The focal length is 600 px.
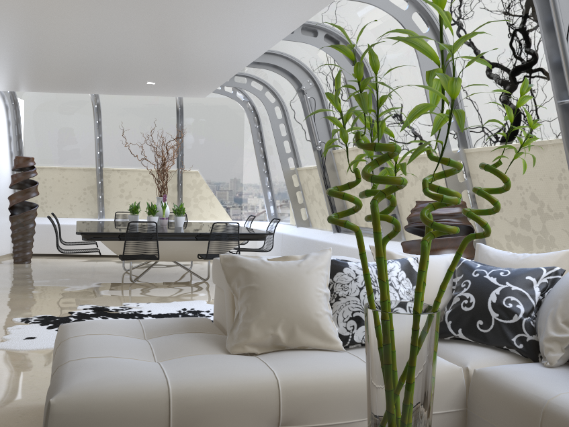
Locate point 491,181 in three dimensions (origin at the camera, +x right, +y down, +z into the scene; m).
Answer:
(1.91, -0.30, 5.53)

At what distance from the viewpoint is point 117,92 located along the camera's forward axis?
9.76 m

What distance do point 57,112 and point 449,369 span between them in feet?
33.2

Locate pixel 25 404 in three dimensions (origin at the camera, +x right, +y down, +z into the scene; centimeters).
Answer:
(-150, 110, 344)

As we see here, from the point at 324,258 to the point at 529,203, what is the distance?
2.77 meters

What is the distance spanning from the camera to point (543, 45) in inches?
166

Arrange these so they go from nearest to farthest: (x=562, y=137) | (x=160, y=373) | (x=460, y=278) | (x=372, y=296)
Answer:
(x=372, y=296) < (x=160, y=373) < (x=460, y=278) < (x=562, y=137)

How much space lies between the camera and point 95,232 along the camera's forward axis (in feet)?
23.4

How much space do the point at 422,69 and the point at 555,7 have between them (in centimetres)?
167

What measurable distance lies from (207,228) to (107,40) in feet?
9.92

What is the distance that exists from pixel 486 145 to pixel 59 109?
8394 mm

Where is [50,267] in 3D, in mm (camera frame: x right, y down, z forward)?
(-3794, 882, 9616)

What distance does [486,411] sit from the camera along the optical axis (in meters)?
2.67

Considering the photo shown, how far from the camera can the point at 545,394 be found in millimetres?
2429

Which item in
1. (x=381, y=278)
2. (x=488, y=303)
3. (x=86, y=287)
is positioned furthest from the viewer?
(x=86, y=287)

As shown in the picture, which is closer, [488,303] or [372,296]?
[372,296]

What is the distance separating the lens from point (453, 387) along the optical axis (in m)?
2.78

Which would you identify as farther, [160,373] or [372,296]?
[160,373]

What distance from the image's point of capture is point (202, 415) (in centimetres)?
239

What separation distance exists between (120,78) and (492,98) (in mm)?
5417

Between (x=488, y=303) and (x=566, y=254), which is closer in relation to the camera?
(x=488, y=303)

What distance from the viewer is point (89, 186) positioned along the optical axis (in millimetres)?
11584

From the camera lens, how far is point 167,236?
24.5 feet
